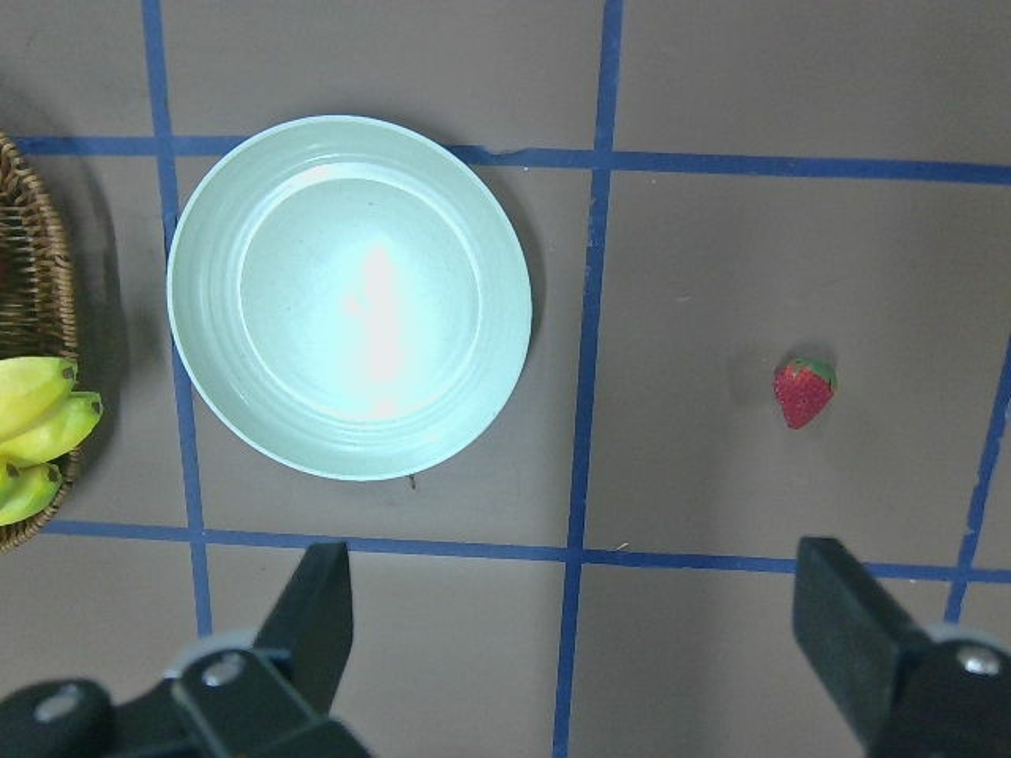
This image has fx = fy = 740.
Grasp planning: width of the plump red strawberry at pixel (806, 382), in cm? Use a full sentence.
Side to side, the width of the plump red strawberry at pixel (806, 382) is about 3.5 cm.
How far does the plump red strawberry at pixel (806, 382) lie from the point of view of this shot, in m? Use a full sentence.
The plump red strawberry at pixel (806, 382) appears at a camera distance of 0.397 m.
